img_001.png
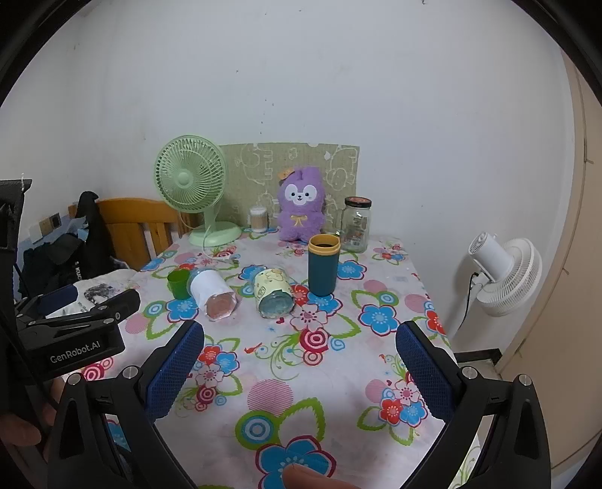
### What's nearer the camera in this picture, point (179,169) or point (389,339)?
Point (389,339)

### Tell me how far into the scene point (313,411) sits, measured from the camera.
237 mm

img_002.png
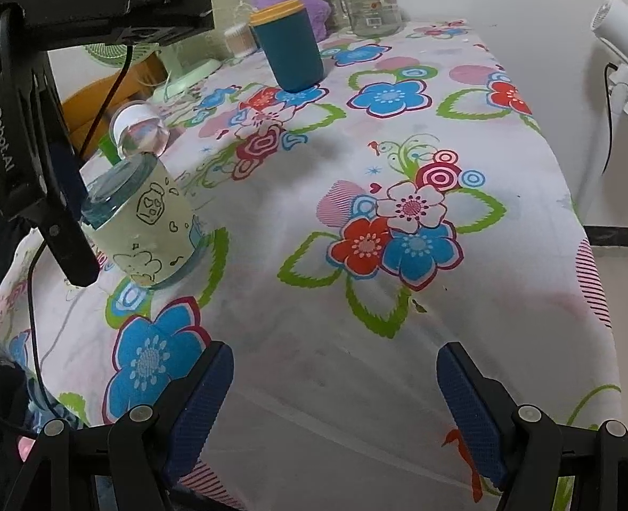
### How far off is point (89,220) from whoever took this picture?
159 mm

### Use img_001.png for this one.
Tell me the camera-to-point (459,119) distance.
514 mm

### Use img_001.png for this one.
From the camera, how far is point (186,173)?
502 mm

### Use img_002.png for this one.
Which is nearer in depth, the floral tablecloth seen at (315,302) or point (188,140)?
The floral tablecloth seen at (315,302)

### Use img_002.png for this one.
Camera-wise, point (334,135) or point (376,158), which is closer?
Point (376,158)

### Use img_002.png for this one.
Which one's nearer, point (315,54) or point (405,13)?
Point (315,54)

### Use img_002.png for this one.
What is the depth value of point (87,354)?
187 mm

